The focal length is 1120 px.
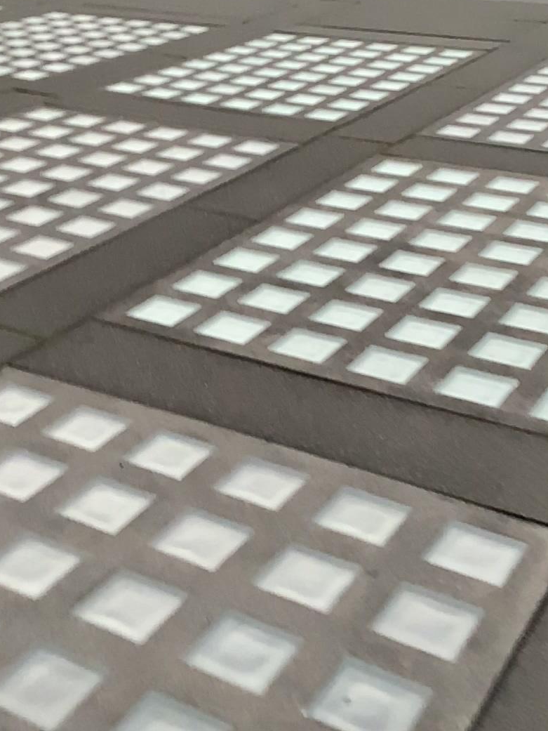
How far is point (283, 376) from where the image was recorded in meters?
3.22

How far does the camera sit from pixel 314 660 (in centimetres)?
216

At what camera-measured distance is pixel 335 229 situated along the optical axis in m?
4.32

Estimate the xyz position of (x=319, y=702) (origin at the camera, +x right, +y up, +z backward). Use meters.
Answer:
(0.08, -0.61, -2.06)

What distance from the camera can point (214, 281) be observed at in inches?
152

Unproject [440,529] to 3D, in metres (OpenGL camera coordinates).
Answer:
(0.38, -0.37, -2.57)

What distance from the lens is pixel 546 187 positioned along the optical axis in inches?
186

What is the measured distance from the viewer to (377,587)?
7.79ft

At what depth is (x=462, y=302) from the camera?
3725mm

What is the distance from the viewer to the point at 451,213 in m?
4.47

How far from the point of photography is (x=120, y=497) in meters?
2.65

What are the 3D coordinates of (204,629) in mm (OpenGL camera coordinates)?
(-139, -523, -2228)
